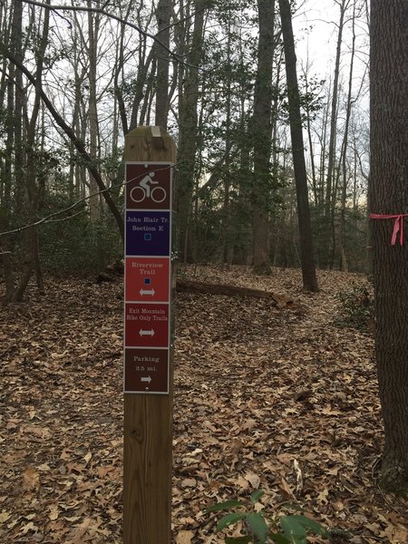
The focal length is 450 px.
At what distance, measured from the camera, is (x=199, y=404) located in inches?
214

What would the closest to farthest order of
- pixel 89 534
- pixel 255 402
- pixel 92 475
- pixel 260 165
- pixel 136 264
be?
pixel 136 264
pixel 89 534
pixel 92 475
pixel 255 402
pixel 260 165

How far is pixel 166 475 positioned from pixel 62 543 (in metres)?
1.25

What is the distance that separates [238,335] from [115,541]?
597cm

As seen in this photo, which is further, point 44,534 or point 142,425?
point 44,534

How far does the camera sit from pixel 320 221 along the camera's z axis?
1120 inches

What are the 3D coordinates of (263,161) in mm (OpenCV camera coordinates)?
(1373, -2547, 10375)

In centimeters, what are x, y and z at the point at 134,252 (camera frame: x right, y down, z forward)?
(-37, -10, 240)

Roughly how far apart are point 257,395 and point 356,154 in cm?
3238

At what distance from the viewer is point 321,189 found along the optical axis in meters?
29.1

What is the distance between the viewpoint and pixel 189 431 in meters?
4.71

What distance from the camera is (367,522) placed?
3.12m

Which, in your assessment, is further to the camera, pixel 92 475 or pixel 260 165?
pixel 260 165

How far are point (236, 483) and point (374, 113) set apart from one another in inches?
121

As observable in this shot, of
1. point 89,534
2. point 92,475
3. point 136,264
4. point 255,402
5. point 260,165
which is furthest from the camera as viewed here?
point 260,165

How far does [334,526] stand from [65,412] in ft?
11.1

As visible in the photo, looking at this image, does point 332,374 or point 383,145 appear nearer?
point 383,145

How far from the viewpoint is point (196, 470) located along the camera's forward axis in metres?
3.92

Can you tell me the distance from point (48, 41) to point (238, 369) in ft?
25.1

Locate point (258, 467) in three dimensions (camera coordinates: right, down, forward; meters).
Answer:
(0.47, 1.69, 3.88)

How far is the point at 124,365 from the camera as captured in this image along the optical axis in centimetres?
245

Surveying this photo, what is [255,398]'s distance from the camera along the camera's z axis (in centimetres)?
550

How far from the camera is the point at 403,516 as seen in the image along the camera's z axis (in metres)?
3.15
